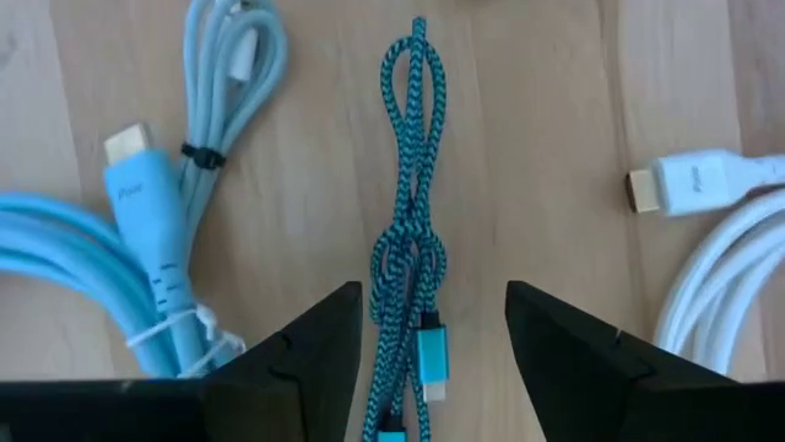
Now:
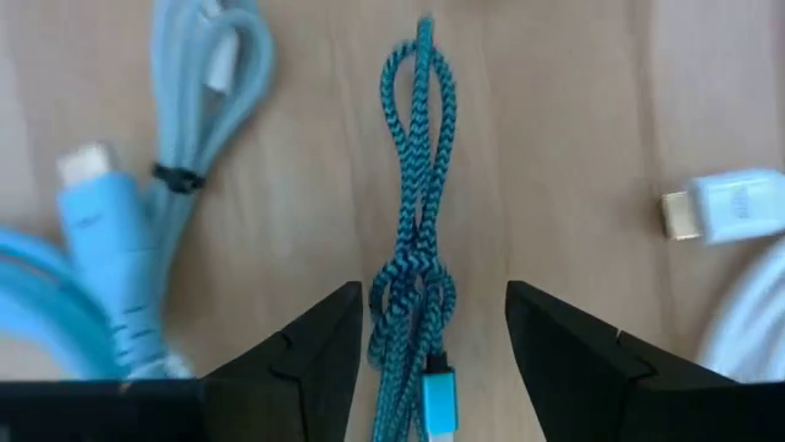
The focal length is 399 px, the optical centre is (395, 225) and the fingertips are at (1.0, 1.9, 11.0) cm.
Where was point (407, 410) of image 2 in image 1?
[404, 364]
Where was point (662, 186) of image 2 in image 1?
[632, 166]
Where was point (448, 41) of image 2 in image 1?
[440, 36]
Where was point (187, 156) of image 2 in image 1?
[211, 137]
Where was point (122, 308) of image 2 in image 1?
[158, 266]
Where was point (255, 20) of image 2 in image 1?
[272, 18]
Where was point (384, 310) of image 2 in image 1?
[383, 269]
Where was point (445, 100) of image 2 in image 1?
[436, 87]
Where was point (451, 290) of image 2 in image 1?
[442, 254]
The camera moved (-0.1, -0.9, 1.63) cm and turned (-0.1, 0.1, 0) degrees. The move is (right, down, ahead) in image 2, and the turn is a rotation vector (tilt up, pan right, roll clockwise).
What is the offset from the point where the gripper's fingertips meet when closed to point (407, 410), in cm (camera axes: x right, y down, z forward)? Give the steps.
Match in image 1: (404, 364)
Lens distortion: small
Corrected for the turn = (404, 364) rotated by (0.1, -0.1, 0) degrees = (403, 363)
Shift in y = 363 - 410 = -47 px
Pixels from centre = 363 - 225 = 138 px
Depth = (focal length * move down - pixels from centre * move ahead) / shift = (399 * (-0.9) - 138 * 1.63) / (-47) = (-359.1 - 224.94) / (-47) = -584.04 / (-47) = 12.4 cm
Right of the camera = (x - centre x) * depth / focal length = (407 - 395) * 12.4 / 399 = 0.4 cm
Down from the camera = (y - centre y) * depth / focal length = (410 - 225) * 12.4 / 399 = 5.7 cm
From the fingertips = (right, down, depth) - fingertips = (0.4, 5.7, 12.4) - (1.0, 1.9, 11.0) = (-0.6, 3.8, 1.4) cm
Would closing now pinch that exact spot? no
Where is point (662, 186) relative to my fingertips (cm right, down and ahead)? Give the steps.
Match in image 1: (632, 166)
Lens distortion: small
Corrected for the turn = (632, 166) rotated by (0.1, -0.1, 0) degrees = (631, 165)
Shift in x = 631 - 662 = -31 px
Pixels from centre = 631 - 395 = 236 px
Depth = (focal length * move right - pixels from centre * move ahead) / shift = (399 * (-0.1) - 236 * 1.63) / (-31) = (-39.9 - 384.68) / (-31) = -424.58 / (-31) = 13.7 cm
Right of the camera = (x - centre x) * depth / focal length = (662 - 395) * 13.7 / 399 = 9.2 cm
Down from the camera = (y - centre y) * depth / focal length = (186 - 225) * 13.7 / 399 = -1.3 cm
From the fingertips = (right, down, depth) - fingertips = (9.2, -1.3, 13.7) - (1.0, 1.9, 11.0) = (8.2, -3.2, 2.7) cm
Would closing now pinch that exact spot? no
